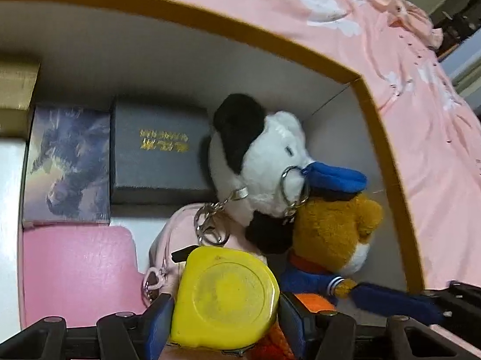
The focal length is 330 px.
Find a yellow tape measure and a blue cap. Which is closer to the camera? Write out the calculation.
Yellow tape measure: pixel (226, 298), depth ~ 14.6 cm
Blue cap: pixel (336, 179), depth ~ 20.0 cm
Depths: 14.6 < 20.0
Closer: yellow tape measure
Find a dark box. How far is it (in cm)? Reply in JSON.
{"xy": [158, 153], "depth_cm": 21.5}
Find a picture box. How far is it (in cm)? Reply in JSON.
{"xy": [66, 166], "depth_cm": 19.1}
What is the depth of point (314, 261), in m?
0.214
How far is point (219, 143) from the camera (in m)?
0.214
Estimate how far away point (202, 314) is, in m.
0.142
